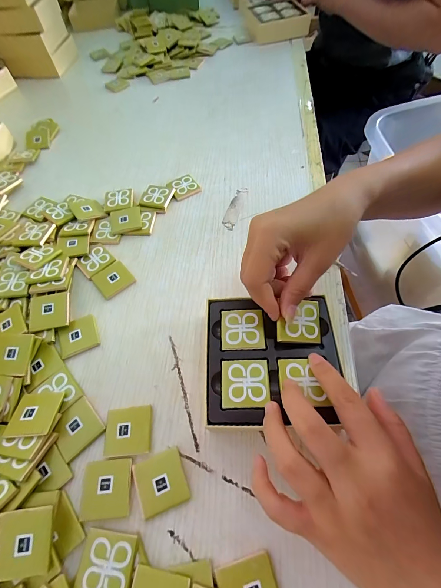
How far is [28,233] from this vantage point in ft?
1.071

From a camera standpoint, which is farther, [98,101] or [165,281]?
[98,101]

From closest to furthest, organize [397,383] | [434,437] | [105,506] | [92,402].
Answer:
1. [105,506]
2. [92,402]
3. [434,437]
4. [397,383]

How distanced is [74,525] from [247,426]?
14.3 centimetres

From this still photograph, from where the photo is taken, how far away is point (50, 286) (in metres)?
0.286

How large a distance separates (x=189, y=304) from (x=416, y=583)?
0.796 ft

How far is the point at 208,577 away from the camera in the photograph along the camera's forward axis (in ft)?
0.594

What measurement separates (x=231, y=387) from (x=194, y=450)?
61 mm

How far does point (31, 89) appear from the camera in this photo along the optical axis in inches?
21.27

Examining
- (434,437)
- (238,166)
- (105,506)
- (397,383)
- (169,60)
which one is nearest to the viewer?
(105,506)

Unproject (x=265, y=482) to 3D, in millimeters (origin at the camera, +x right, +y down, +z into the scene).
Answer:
(28, 119, 177)

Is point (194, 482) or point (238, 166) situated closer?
point (194, 482)

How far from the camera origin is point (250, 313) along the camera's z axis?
0.241 m

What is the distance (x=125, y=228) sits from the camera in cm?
33.6

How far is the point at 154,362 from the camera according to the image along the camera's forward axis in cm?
26.0

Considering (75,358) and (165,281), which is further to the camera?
(165,281)

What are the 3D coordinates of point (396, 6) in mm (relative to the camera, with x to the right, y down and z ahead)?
(346, -564, 552)

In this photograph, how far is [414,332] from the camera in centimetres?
37.5

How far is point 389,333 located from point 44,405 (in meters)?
0.412

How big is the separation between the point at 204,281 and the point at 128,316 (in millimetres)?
87

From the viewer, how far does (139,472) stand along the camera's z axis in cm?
21.4

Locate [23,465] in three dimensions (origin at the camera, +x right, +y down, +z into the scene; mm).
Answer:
(-145, 127, 207)

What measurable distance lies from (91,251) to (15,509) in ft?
0.781
